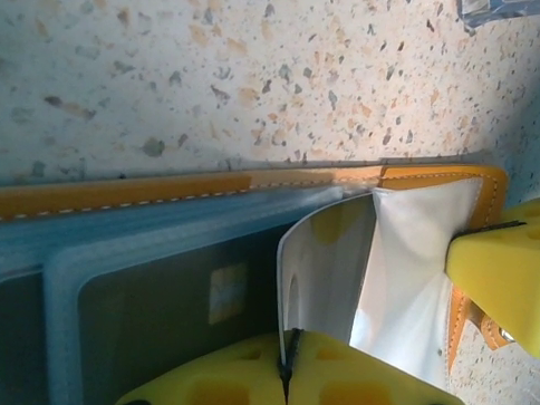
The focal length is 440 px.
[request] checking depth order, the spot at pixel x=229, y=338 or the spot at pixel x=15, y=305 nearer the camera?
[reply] spot at pixel x=15, y=305
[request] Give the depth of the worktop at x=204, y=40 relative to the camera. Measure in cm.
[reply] 7.4
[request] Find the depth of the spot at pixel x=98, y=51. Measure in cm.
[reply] 6.5
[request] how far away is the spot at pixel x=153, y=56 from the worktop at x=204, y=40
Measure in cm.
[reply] 1.0
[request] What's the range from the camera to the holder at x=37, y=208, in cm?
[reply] 6.5
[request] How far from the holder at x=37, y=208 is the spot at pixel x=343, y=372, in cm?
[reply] 5.4
